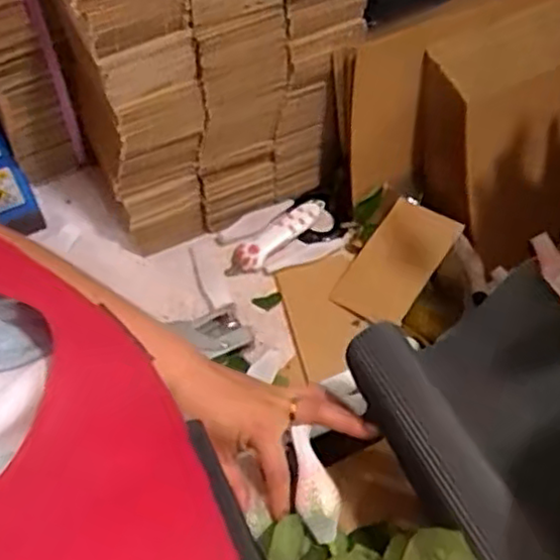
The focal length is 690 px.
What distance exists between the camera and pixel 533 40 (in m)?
0.69

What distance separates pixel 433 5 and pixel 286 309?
0.33 m

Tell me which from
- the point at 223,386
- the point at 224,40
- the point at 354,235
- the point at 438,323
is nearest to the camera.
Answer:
the point at 223,386

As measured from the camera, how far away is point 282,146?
2.355 feet

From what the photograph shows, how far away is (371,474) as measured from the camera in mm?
563

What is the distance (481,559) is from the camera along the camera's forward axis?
1.306 feet

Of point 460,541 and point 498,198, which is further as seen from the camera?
point 498,198

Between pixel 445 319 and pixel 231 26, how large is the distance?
1.117 ft

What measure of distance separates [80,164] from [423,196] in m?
0.40

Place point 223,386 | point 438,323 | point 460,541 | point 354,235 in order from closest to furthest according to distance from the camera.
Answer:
point 460,541
point 223,386
point 438,323
point 354,235

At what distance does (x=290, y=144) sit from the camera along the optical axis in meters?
0.72

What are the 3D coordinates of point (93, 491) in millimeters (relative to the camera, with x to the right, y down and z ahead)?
(-66, 75, 248)

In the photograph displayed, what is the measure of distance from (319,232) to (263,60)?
0.711 ft

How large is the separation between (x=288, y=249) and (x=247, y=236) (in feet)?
0.15

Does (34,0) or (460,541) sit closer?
(460,541)

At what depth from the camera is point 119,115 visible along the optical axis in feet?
1.93

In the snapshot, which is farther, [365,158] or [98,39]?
[365,158]

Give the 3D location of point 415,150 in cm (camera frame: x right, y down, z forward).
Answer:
(14.4, -13.7, 72.8)

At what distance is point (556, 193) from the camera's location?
27.78 inches

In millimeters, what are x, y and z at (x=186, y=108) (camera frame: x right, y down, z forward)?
(-83, -152, 615)

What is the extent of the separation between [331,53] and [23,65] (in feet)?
0.96

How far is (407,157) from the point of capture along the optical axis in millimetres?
736

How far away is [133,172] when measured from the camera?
2.137 feet
